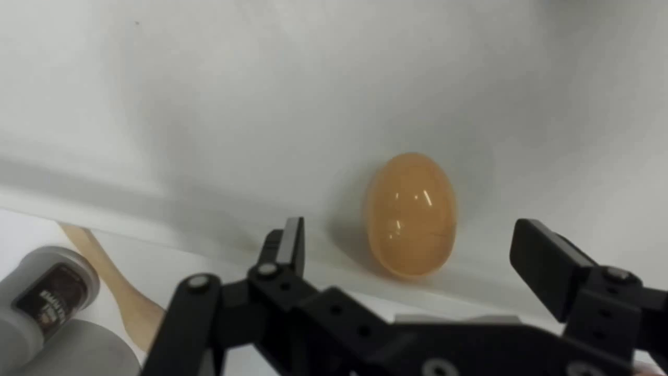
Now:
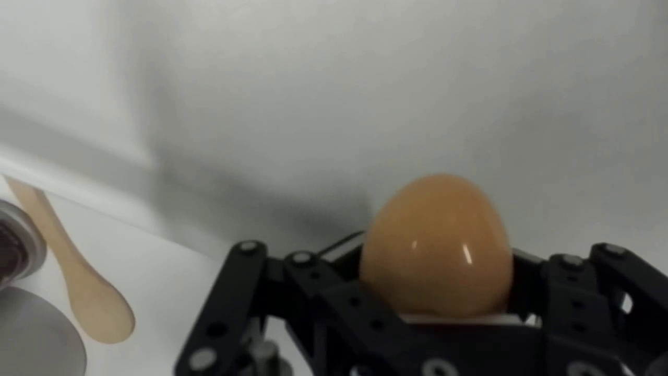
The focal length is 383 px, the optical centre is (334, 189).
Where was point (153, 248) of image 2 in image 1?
[188, 266]
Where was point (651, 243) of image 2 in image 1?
[581, 199]
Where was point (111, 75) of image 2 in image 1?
[140, 133]
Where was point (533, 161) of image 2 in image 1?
[478, 150]
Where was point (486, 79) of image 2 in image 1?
[430, 94]
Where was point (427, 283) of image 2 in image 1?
on the gripper
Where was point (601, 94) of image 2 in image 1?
[518, 92]
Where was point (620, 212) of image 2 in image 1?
[552, 178]
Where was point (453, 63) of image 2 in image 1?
[404, 85]
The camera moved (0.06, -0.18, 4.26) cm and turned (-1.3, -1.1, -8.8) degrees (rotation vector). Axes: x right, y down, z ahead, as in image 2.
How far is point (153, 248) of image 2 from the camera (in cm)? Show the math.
Same point in image 1: (188, 266)
Lens distortion: small
With the camera's turn undone = (188, 266) rotated by (1.3, 1.1, 8.8) degrees = (188, 234)
Shift in x = 188 − 153 = 35 px
Pixels from centre = 188 − 334 = -146 px
Depth = (focal length × move right − pixels from centre × move ahead) ÷ shift = (383 × 0.06 − (-146) × 4.26) ÷ 35 = (22.98 − (-621.96)) ÷ 35 = 644.94 ÷ 35 = 18.4 cm
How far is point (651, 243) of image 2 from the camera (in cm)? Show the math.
Same point in image 1: (581, 199)
Lens distortion: small
With the camera's turn undone = (581, 199) rotated by (1.3, 1.1, 8.8) degrees = (587, 229)
Shift in x = 587 − 651 = -64 px
Pixels from centre = 587 − 334 = 253 px
Depth = (focal length × move right − pixels from centre × move ahead) ÷ shift = (383 × 0.06 − 253 × 4.26) ÷ (-64) = (22.98 − 1077.78) ÷ (-64) = -1054.8 ÷ (-64) = 16.5 cm
